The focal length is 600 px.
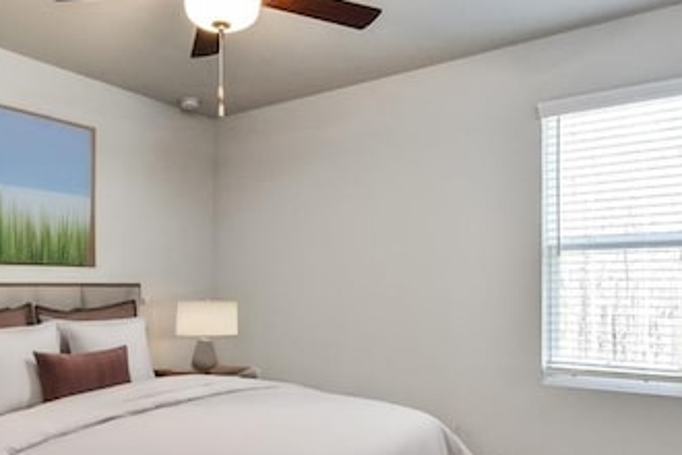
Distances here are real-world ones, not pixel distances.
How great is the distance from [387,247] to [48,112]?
2.44 metres

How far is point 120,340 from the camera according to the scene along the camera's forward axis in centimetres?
324

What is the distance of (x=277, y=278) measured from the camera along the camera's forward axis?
4.72m

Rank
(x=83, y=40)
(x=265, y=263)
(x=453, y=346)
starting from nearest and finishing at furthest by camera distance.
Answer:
(x=83, y=40), (x=453, y=346), (x=265, y=263)

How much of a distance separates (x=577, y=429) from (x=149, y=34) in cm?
332

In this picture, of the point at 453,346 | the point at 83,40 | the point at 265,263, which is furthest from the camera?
the point at 265,263

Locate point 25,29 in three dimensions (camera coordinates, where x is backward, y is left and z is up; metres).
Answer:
(-3.23, 1.77, 1.11)

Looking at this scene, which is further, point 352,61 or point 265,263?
point 265,263

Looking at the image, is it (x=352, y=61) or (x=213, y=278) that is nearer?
(x=352, y=61)

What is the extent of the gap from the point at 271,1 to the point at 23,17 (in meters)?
1.59

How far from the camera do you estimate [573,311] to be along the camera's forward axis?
378 cm

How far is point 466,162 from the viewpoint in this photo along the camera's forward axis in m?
4.11

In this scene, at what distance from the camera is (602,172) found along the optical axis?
3763 millimetres

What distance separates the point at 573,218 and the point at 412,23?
4.72ft

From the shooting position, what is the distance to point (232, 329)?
4.09m

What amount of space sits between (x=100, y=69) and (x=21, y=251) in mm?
1318

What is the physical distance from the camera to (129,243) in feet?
14.0

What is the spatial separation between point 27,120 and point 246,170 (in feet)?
6.04

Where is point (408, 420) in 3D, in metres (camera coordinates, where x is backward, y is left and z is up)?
(-2.74, -0.29, -0.87)

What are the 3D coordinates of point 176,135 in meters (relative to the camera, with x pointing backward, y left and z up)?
(-4.78, 1.34, 0.74)

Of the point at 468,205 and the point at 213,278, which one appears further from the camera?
the point at 213,278

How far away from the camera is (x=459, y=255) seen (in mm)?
4076

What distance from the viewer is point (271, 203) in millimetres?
4811
